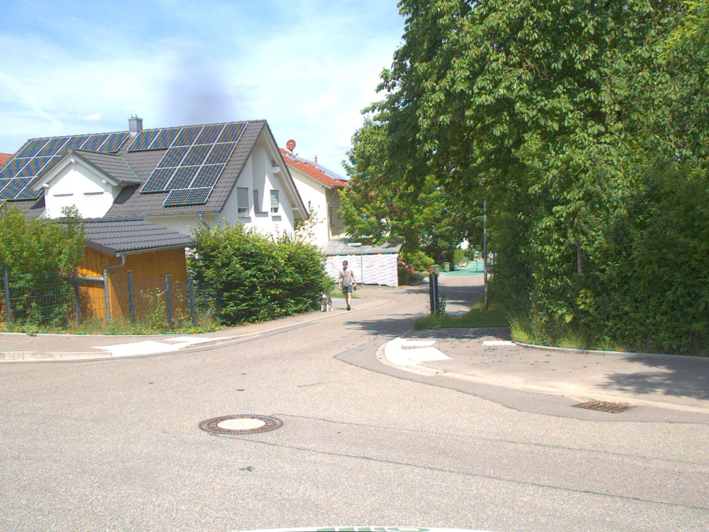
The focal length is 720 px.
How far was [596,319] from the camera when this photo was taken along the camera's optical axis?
1089 centimetres

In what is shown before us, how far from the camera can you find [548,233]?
12.0 metres

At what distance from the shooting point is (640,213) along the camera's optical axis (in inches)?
453

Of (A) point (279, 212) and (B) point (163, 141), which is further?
(A) point (279, 212)

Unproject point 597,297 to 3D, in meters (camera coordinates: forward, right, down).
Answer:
(10.74, 3.60, 0.44)

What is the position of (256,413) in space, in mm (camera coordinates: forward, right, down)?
(7005, -962, 1379)

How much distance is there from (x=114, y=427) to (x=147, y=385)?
6.94 ft

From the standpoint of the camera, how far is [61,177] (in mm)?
28762

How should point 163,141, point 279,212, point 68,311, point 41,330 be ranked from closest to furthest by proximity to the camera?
point 41,330
point 68,311
point 163,141
point 279,212

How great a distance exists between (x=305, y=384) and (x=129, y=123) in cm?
2793

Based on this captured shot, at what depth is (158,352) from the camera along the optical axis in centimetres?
1192

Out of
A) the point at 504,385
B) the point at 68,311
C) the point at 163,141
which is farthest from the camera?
the point at 163,141

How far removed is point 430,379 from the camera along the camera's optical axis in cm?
908

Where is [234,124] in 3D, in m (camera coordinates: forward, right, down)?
(32.45, -5.49, -6.15)

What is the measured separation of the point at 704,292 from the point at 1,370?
366 inches

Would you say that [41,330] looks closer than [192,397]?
No

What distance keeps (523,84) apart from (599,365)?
14.4ft

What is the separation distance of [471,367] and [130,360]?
5.06 metres

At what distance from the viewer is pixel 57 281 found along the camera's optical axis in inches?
528

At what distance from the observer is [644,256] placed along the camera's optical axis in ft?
32.7

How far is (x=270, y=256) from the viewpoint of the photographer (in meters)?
21.0

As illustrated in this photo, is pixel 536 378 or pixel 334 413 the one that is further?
pixel 536 378

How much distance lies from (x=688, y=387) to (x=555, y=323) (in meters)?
3.98
